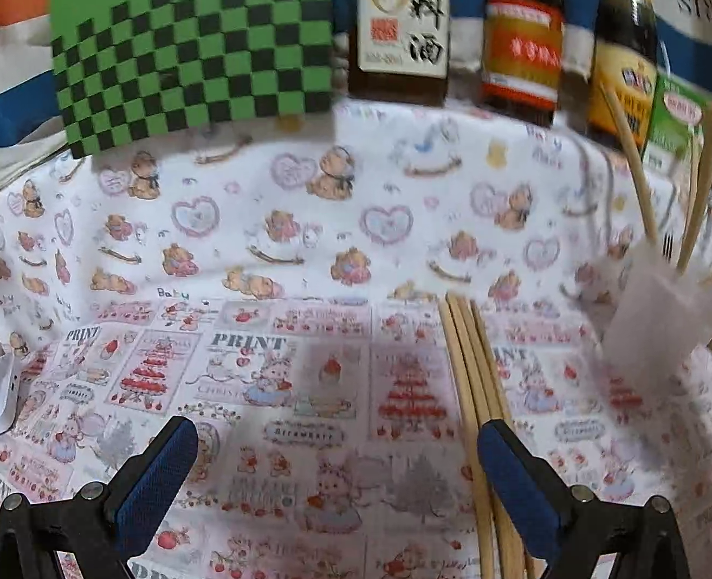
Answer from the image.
distance camera point (219,306)
Answer in a sentence. It's about 25.0 cm away.
Is point (108,346) in front of point (257,426), as seen from the camera? No.
Is point (489,573) nearer the camera than point (318,387) is? Yes.
How far back from the lens is point (268,348)? Tell me briefly. 21.7 cm, roughly.
